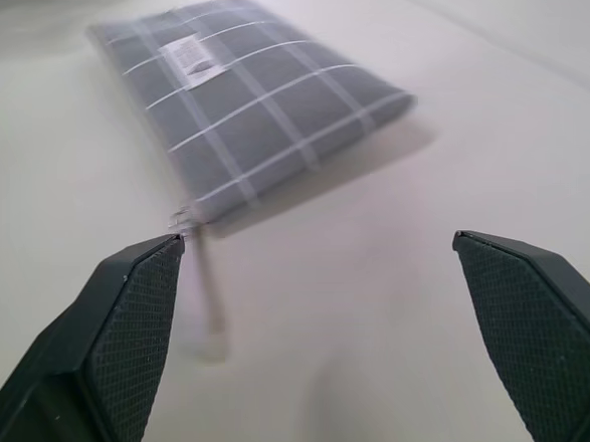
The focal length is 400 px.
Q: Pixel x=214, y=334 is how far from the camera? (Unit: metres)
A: around 0.151 m
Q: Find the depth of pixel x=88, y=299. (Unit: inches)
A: around 2.5 in
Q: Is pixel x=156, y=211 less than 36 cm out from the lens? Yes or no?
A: yes
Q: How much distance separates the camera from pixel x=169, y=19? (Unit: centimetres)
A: around 28.2 cm
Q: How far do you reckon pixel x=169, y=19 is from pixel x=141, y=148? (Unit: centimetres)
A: around 11.7 cm
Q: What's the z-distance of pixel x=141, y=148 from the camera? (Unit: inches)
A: around 8.9 in
